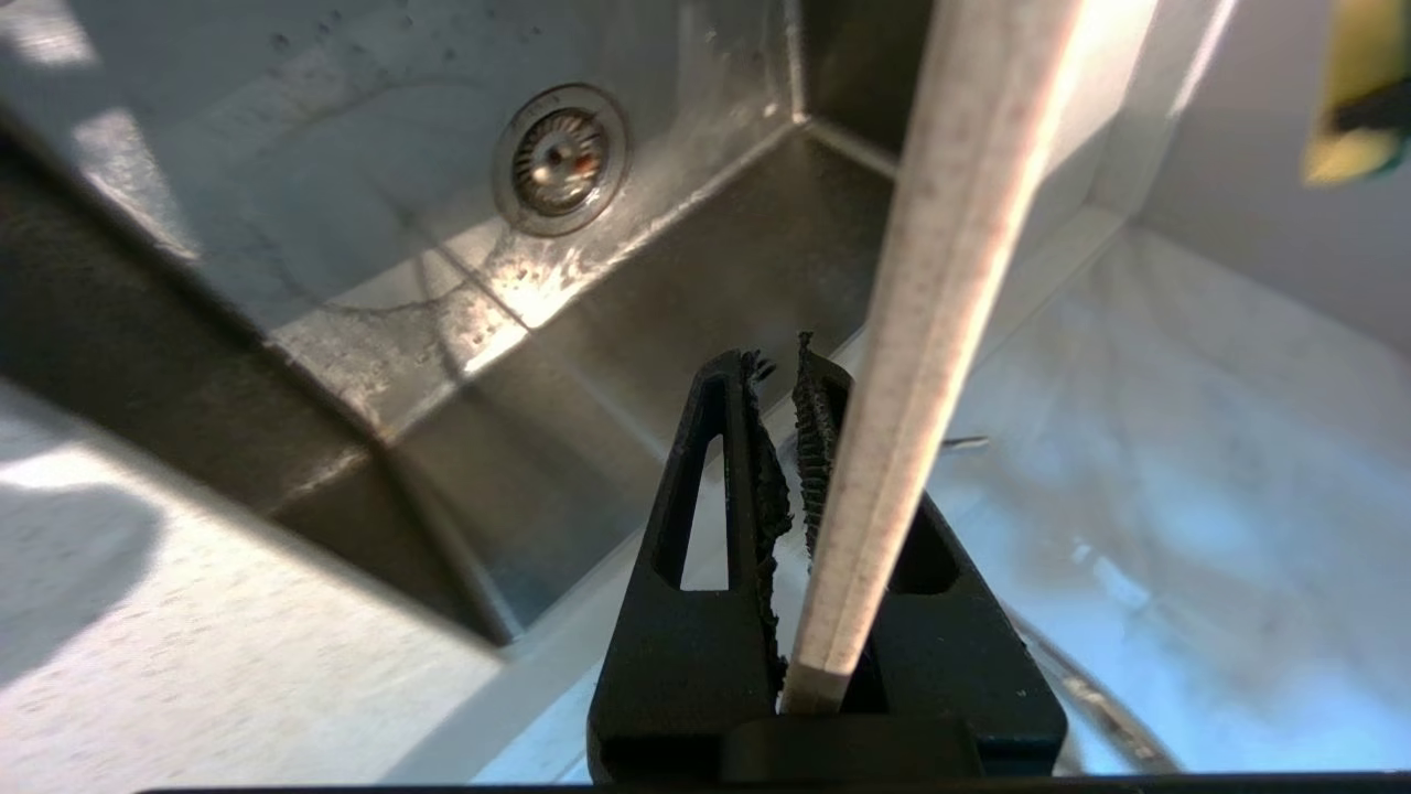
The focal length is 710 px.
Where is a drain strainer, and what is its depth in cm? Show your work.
Position in the image: (560, 150)
Opposite edges: (560, 87), (560, 234)
Apparent size = 234 - 87 = 147 px
Real size ≈ 10.9 cm
Depth = focal length · real size / apparent size = 710 · 10.9 / 147 = 52.6 cm
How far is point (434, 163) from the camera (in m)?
0.454
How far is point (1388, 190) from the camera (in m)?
0.519
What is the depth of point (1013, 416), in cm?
60.4
